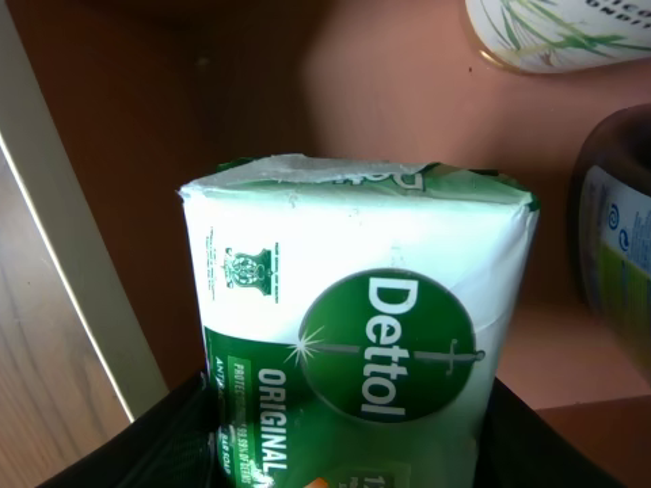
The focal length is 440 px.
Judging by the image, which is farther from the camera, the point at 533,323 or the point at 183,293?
the point at 533,323

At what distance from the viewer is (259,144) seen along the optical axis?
172 mm

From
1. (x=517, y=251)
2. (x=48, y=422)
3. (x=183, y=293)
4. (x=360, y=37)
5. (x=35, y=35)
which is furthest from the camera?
(x=48, y=422)

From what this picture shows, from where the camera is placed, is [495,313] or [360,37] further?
[360,37]

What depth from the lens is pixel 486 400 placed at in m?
0.071

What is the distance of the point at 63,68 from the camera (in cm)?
10.6

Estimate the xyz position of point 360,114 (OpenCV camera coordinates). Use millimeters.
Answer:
(13, -48, 163)

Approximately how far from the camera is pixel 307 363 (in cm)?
7.0

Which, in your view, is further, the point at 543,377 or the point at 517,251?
the point at 543,377

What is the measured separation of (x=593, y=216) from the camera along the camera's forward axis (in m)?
0.126

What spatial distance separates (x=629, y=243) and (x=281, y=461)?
0.094 meters

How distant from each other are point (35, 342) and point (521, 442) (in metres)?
0.240

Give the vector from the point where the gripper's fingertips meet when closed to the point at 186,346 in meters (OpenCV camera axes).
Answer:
(-0.043, -0.005, 0.034)

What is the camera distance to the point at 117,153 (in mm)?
119

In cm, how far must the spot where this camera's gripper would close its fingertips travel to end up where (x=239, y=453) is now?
2.5

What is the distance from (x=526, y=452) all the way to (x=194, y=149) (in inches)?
5.58

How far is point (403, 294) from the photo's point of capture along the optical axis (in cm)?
6.4

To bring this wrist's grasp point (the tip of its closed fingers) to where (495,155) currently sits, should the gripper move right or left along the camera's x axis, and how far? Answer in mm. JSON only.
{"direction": "right", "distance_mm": 59}

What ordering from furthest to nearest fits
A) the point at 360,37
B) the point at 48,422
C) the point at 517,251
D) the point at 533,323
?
the point at 48,422, the point at 533,323, the point at 360,37, the point at 517,251

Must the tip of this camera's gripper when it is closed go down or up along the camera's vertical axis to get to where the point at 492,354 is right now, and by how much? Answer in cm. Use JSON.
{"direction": "up", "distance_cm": 1.7}

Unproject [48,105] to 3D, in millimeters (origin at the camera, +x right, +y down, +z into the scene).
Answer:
(-62, -31, 99)

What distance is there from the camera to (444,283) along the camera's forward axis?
0.205 feet

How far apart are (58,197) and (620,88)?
0.560 feet

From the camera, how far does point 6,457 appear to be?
25.7 cm

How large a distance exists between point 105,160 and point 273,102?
0.235ft

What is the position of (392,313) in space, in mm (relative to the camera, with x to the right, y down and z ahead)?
(10, 10, 65)

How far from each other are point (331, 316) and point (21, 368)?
0.237 meters
